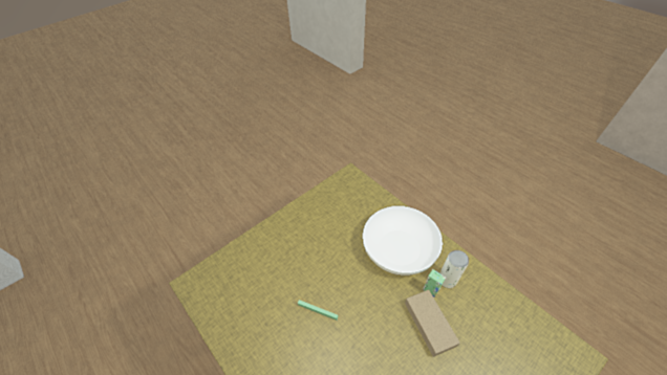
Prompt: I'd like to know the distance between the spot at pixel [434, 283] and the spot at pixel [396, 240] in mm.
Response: 205 mm

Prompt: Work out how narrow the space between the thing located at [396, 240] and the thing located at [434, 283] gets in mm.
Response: 22 mm

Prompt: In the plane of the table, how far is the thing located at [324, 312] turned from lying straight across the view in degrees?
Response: 22 deg

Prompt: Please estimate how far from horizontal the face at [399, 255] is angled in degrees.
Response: 0 deg

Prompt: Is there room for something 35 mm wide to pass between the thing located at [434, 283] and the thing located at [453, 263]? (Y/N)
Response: N

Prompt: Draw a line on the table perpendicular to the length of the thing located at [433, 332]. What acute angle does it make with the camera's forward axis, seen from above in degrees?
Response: 69 deg

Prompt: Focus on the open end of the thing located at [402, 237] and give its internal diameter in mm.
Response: 229 mm

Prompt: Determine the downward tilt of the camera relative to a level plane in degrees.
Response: 49 deg

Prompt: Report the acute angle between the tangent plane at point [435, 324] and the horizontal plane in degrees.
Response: 0 deg

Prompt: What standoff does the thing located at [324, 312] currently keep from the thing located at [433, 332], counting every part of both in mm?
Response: 194 mm

